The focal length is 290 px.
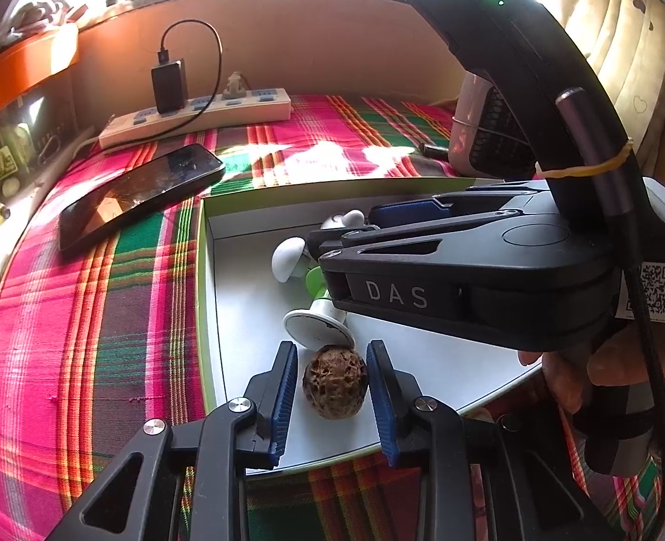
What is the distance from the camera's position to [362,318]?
15.4 cm

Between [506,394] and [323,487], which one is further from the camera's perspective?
[506,394]

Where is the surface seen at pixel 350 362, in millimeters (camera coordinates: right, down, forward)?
(7, 36, 108)

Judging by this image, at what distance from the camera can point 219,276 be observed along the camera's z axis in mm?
160

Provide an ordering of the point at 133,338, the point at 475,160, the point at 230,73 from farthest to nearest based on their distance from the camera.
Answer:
the point at 230,73 > the point at 475,160 > the point at 133,338

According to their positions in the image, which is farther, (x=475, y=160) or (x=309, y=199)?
(x=475, y=160)

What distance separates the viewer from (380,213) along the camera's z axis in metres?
0.176

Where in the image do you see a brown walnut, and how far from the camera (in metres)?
(336, 386), 0.101 metres

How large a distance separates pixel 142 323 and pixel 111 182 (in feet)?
0.532

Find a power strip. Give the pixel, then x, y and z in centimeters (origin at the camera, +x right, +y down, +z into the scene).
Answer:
(204, 120), at (-15.2, -17.9, 28.5)

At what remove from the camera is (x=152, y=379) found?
0.386 feet

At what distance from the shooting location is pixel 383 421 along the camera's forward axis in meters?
0.077

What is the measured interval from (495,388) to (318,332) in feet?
0.342

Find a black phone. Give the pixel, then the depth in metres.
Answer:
(144, 192), 0.192 metres

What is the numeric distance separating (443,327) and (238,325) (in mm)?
109

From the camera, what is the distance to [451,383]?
5.27 inches

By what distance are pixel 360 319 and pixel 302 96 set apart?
394 millimetres

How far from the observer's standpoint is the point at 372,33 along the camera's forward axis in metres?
0.361

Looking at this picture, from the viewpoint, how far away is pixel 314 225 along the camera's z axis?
0.193 m

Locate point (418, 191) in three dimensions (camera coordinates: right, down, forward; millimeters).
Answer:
(63, -57, 198)
